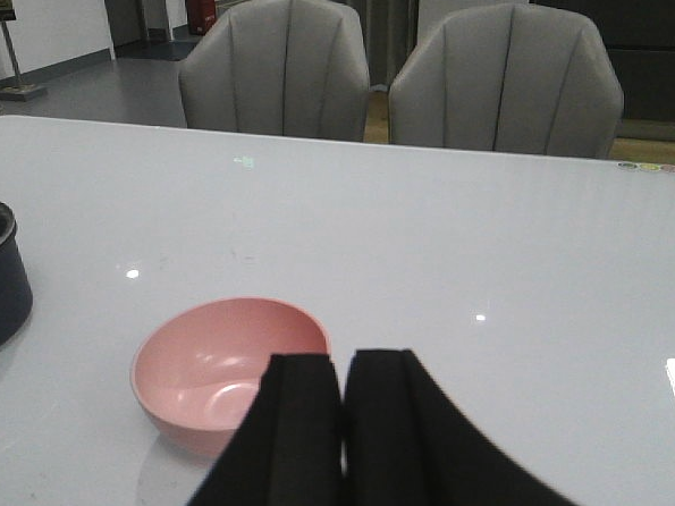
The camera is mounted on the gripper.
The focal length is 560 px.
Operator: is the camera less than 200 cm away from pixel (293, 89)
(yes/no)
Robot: Yes.
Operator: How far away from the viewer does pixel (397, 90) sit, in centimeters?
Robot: About 118.9 cm from the camera.
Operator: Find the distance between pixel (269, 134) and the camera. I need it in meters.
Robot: Its depth is about 1.424 m.
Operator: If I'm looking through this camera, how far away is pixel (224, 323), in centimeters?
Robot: Pixel (224, 323) sits about 43.6 cm away.
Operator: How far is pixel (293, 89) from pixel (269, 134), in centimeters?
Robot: Approximately 13.0 cm.
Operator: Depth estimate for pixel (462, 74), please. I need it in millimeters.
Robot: Estimated at 1231 mm.
